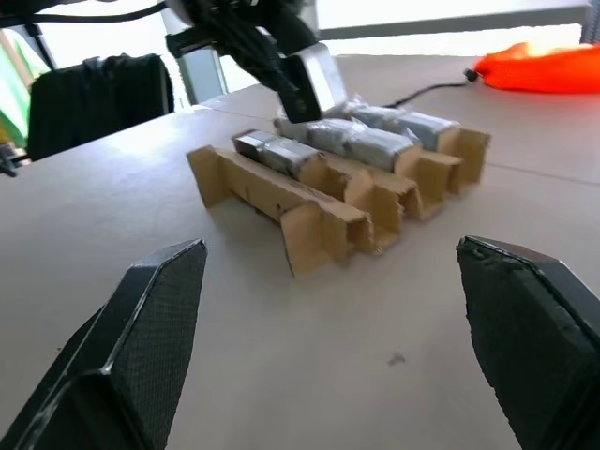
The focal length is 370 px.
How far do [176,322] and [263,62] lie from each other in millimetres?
174

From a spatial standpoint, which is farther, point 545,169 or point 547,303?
point 545,169

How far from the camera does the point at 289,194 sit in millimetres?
243

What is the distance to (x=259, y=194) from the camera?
279mm

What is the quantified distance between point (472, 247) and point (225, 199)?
10.19 inches

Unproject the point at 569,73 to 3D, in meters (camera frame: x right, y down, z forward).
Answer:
(0.283, -0.153, 0.383)

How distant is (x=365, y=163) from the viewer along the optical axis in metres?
0.266

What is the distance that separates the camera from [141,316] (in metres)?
0.063

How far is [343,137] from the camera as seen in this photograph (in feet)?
0.909

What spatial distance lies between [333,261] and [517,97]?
0.350 m

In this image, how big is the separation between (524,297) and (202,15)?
211 millimetres

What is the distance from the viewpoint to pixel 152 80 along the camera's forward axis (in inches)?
41.84

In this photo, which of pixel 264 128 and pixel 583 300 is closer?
pixel 583 300

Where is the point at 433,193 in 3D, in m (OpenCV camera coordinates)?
(0.094, -0.019, 0.255)

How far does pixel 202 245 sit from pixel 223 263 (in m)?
0.152

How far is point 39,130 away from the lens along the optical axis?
1.047 metres

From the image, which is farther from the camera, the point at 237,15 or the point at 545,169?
the point at 545,169

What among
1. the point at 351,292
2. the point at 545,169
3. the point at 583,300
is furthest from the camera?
the point at 545,169

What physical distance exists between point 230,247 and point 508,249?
20.8 cm

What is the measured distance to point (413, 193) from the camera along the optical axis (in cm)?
23.7

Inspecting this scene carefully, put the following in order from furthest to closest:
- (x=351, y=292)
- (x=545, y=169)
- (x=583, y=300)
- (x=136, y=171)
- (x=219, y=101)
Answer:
1. (x=219, y=101)
2. (x=136, y=171)
3. (x=545, y=169)
4. (x=351, y=292)
5. (x=583, y=300)

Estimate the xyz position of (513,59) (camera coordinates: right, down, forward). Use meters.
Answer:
(0.243, -0.181, 0.414)

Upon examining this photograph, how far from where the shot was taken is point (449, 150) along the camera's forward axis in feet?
0.877
